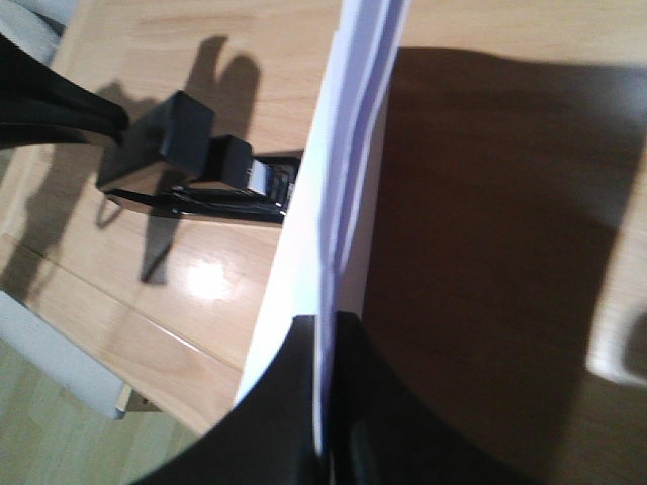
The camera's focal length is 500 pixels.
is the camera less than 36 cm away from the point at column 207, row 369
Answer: Yep.
